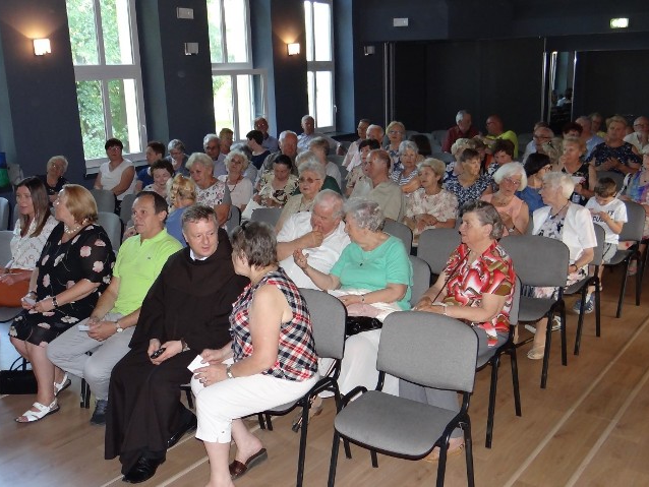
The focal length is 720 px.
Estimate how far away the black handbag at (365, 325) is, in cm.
390.2
